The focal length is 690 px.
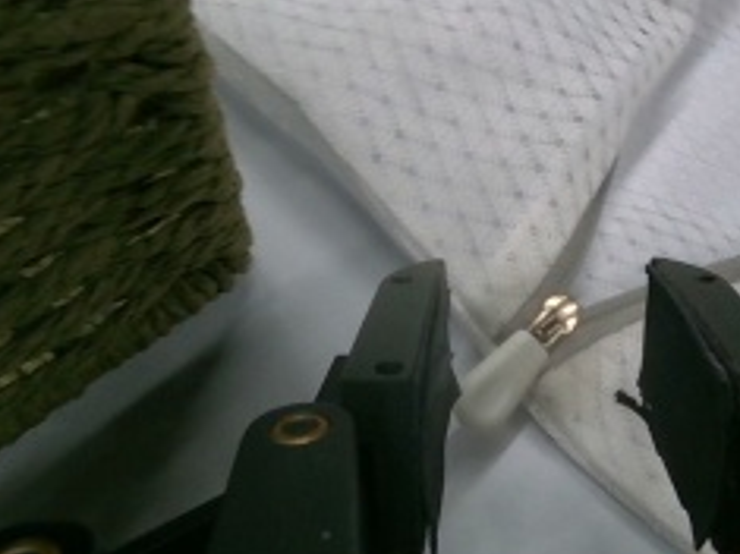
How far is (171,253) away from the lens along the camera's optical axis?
0.381 feet

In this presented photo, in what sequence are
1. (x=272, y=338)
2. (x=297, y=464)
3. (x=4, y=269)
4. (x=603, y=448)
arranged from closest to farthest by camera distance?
(x=297, y=464)
(x=4, y=269)
(x=603, y=448)
(x=272, y=338)

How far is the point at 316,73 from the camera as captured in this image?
132mm

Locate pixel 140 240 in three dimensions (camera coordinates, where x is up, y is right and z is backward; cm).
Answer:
(0.5, -3.3, -10.8)

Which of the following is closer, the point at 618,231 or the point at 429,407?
the point at 429,407

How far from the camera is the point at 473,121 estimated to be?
13.1 cm

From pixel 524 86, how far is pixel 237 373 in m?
0.081

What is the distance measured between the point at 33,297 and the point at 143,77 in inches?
1.40

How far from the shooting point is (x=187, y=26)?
82 millimetres

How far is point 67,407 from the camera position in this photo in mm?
127

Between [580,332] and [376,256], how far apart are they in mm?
47

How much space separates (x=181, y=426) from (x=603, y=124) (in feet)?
0.347

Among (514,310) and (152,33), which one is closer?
(152,33)

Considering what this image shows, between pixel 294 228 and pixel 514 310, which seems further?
pixel 294 228

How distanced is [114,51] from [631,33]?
13.1cm

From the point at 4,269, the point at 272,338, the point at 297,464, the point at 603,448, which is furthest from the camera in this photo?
the point at 272,338

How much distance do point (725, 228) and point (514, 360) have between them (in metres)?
0.081

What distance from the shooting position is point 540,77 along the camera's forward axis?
14.3 cm

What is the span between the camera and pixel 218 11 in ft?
0.472

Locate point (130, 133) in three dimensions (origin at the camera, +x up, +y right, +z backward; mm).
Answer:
(18, -29, -91)

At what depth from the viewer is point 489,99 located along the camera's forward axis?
5.28 inches

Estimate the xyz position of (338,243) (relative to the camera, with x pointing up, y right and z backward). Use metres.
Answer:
(0.007, -0.006, -0.146)

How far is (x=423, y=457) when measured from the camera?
2.86 inches
